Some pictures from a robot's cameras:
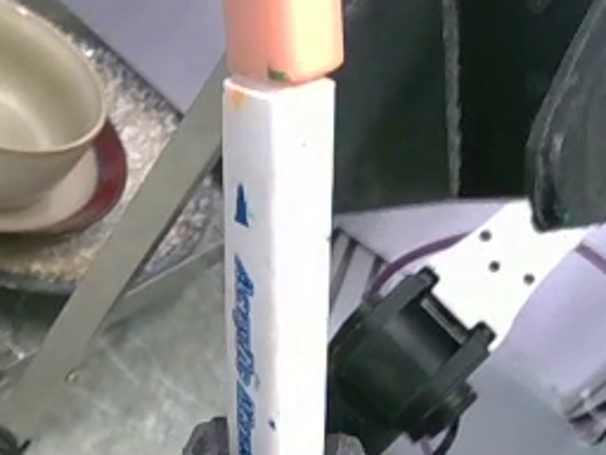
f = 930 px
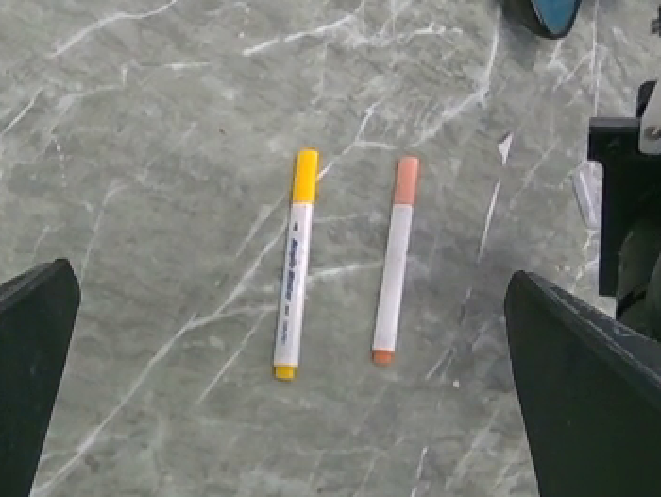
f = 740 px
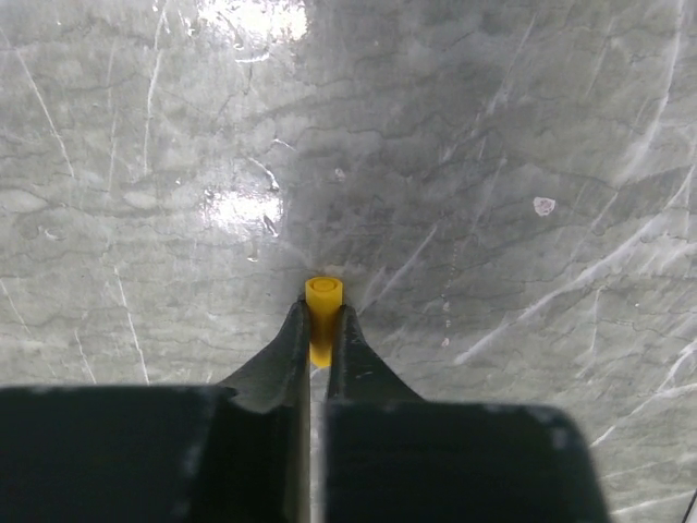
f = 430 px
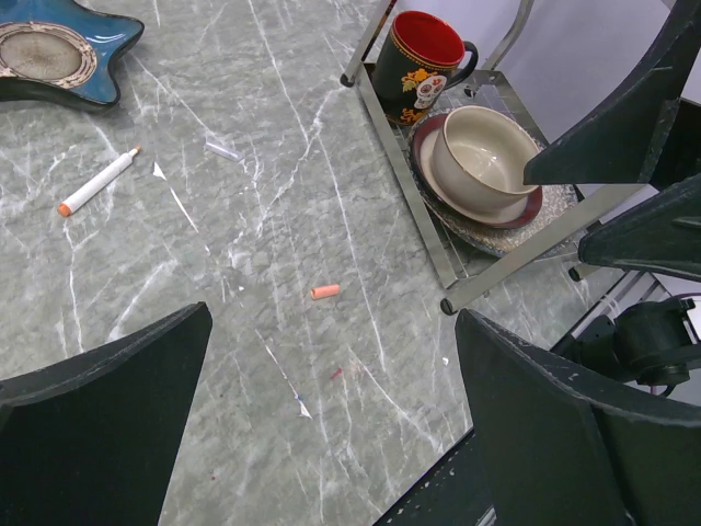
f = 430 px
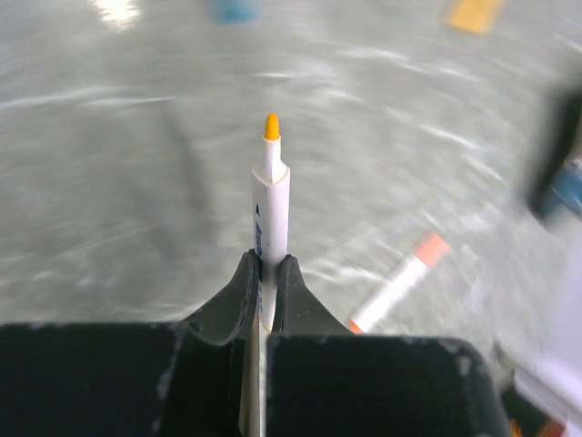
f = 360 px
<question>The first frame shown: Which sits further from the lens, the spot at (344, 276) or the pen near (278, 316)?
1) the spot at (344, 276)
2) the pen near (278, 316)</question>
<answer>1)</answer>
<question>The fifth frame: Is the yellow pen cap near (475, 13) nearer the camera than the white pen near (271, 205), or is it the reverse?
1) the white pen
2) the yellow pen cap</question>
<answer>1)</answer>
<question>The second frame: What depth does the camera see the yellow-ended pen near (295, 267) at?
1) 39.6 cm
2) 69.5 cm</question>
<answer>1)</answer>
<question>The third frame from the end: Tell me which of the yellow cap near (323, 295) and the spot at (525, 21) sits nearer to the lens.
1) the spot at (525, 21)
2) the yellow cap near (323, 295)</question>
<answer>1)</answer>
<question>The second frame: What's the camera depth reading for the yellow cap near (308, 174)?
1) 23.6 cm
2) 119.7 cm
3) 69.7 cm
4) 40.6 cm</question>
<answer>4)</answer>
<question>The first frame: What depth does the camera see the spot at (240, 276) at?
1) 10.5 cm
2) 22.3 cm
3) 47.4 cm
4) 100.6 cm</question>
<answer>1)</answer>
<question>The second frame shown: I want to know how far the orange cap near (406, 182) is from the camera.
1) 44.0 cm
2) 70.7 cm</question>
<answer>1)</answer>
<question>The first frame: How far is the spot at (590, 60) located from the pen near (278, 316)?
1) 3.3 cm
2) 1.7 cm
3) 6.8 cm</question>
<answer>3)</answer>
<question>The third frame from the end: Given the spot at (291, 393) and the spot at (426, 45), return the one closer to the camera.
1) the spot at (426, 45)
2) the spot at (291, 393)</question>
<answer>2)</answer>
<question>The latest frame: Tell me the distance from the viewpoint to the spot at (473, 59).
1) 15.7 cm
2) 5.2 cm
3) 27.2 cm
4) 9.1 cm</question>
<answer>3)</answer>
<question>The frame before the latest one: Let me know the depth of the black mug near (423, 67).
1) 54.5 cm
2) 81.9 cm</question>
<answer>1)</answer>
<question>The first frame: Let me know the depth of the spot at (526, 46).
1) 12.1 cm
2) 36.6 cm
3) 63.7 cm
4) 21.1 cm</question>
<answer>4)</answer>
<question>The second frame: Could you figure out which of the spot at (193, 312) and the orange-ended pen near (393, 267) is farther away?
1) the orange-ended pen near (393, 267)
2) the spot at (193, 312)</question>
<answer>1)</answer>
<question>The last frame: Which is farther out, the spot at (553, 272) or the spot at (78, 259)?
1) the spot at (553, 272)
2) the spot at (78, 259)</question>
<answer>1)</answer>
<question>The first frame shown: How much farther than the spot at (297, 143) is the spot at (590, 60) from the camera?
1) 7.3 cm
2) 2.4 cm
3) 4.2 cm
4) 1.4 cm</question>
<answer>3)</answer>
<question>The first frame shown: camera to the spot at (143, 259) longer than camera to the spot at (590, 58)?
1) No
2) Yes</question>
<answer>2)</answer>
